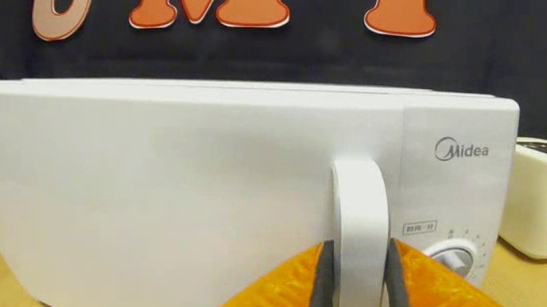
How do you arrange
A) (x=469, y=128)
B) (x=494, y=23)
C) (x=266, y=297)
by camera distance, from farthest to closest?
(x=494, y=23)
(x=469, y=128)
(x=266, y=297)

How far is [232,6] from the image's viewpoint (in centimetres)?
59.6

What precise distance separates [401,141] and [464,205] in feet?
0.183

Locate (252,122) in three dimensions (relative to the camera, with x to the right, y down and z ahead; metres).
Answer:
(-0.010, -0.015, 0.141)

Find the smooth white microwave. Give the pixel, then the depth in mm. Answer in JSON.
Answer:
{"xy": [165, 193], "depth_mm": 151}

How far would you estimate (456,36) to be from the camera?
55.4cm

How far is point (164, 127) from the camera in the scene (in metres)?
0.145

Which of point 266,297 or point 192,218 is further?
point 192,218

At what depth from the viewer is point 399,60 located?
587 mm

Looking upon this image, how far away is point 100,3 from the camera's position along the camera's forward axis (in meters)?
0.622

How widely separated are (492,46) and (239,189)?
27.56 inches

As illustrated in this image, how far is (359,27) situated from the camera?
0.579 meters

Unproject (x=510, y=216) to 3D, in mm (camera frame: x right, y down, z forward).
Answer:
(311, 113, 339)

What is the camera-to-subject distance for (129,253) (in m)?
0.164

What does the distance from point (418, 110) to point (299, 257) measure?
0.094 meters

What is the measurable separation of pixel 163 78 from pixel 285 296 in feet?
2.133

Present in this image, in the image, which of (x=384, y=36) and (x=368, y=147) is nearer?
(x=368, y=147)

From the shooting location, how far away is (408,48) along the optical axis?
578mm
